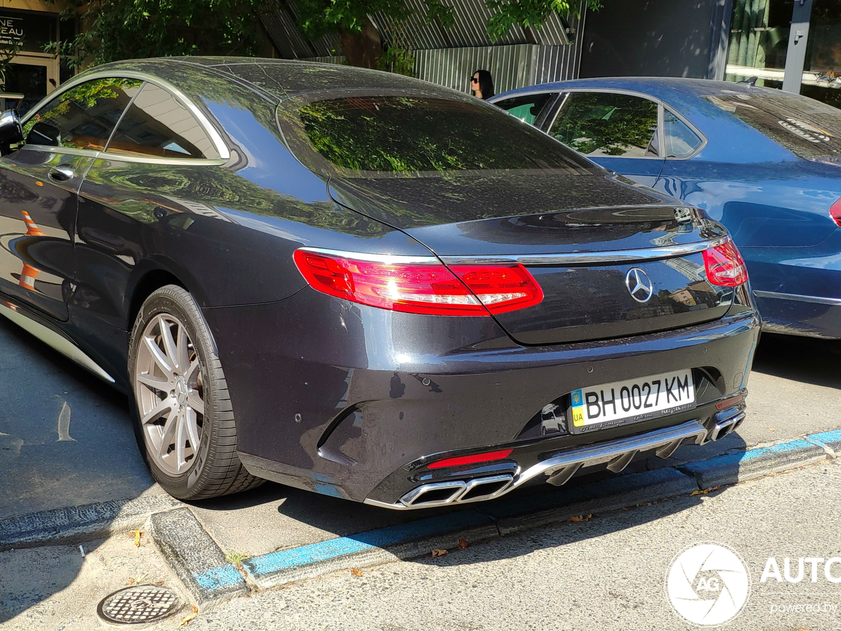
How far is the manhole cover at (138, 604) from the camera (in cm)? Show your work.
Opposite edges: (96, 609), (179, 600)
True span ≈ 23.4 cm
Apparent span = √((179 − 96)² + (609 − 600)²) = 83 px
Focal length ≈ 980 px
Distance from the camera = focal length × true span ÷ apparent span = 980 × 23.4 ÷ 83 = 276.3 cm
